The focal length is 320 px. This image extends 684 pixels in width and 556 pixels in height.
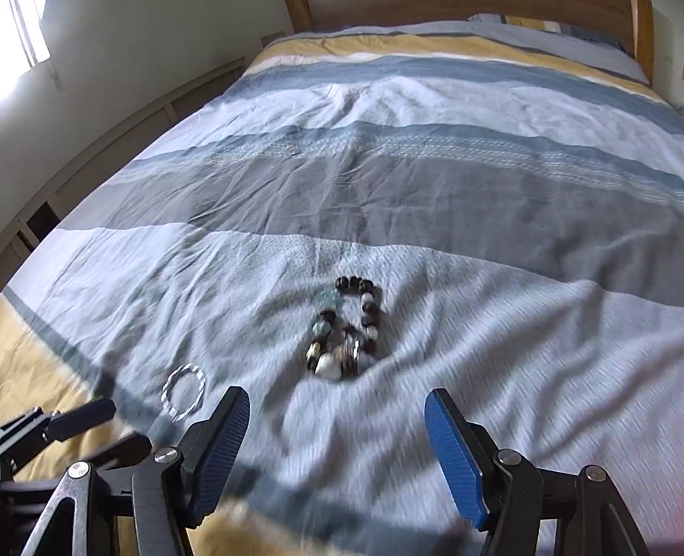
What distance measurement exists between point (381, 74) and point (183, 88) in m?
1.25

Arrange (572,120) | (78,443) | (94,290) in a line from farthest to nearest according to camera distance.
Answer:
(572,120), (94,290), (78,443)

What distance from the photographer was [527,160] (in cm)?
30.9

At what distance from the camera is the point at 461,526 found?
11.2cm

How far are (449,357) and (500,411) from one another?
45mm

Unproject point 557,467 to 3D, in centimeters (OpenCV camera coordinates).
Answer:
(11.7, 9.7, 12.0)

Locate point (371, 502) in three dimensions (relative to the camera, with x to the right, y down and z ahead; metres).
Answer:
(0.015, 0.110, 0.130)

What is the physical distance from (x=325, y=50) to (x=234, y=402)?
4.322ft

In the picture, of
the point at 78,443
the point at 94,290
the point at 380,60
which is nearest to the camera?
the point at 78,443

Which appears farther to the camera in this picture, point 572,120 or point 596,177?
point 572,120

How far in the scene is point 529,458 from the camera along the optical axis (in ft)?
0.42

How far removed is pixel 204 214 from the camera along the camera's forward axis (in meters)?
0.35

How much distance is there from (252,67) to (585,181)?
1316 millimetres

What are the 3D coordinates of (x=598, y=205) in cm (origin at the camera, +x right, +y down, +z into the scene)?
(25.4, -8.0, 23.7)

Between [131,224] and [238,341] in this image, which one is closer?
[238,341]

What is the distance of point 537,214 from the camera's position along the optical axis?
0.803 feet

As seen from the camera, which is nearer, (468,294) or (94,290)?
(468,294)

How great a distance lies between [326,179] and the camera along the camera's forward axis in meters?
0.34

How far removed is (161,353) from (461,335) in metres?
0.23

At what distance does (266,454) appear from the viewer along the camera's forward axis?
0.16m

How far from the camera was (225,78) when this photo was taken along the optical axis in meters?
1.60

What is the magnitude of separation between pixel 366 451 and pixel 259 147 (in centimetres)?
45.3

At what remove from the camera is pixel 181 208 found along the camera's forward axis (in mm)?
375
